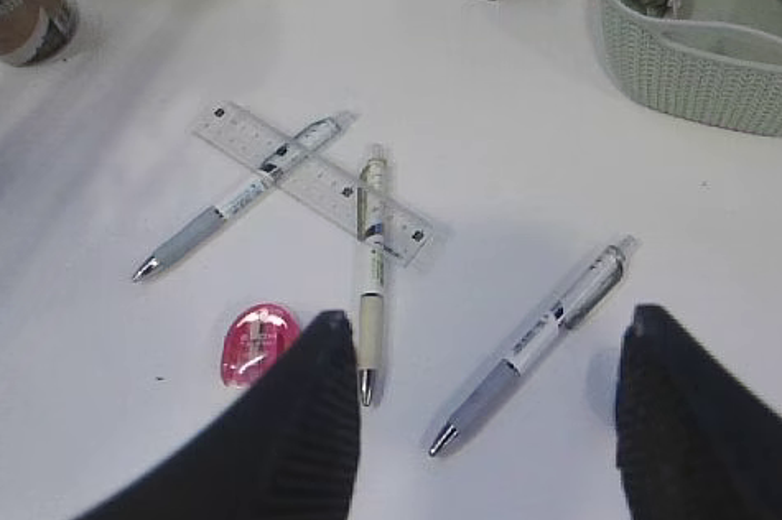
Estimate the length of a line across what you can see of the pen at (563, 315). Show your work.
Physical size ≈ 15.2 cm
Endpoints: (429, 453), (636, 241)
Apparent size = √((636 - 429)² + (453 - 241)²) = 296 px
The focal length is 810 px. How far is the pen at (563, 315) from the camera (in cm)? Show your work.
Distance = focal length × physical size / apparent size = 810 × 15.2 / 296 = 41.6 cm
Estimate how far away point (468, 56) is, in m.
0.509
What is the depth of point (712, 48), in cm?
40.1
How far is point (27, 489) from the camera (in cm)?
39.0
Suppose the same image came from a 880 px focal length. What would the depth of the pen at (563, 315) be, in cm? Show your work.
Distance = focal length × physical size / apparent size = 880 × 15.2 / 296 = 45.2 cm
